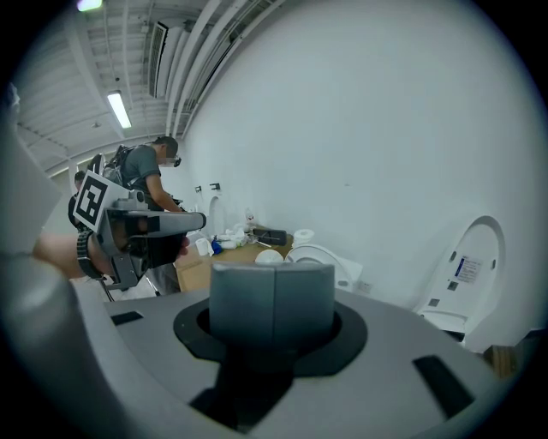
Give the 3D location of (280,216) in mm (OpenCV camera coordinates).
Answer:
(46, -8, 1041)

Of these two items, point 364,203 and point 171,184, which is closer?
point 364,203

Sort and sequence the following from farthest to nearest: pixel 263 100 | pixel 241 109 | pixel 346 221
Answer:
pixel 241 109, pixel 263 100, pixel 346 221

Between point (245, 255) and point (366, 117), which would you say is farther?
point (245, 255)

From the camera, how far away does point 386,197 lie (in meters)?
0.49

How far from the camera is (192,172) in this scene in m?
2.78

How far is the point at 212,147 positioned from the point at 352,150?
1.79 metres

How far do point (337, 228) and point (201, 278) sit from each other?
0.83 m

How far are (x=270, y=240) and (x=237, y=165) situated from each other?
0.88 m

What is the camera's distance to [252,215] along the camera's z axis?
1.18 meters

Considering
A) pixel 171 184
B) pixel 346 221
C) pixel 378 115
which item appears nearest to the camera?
pixel 378 115

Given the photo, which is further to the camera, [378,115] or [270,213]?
[270,213]

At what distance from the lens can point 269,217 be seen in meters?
1.14

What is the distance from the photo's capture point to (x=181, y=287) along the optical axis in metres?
0.55

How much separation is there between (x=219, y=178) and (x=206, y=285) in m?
1.47

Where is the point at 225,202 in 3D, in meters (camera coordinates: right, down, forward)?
(-0.681, -0.204, 1.727)

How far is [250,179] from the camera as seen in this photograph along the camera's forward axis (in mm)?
1196

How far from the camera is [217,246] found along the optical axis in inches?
35.19

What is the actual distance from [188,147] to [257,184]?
2799mm

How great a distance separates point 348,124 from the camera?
513 millimetres

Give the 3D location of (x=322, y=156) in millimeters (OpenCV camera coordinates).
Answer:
(268, -344, 667)

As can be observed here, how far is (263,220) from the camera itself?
1.22 meters

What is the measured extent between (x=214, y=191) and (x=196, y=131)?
1356 mm
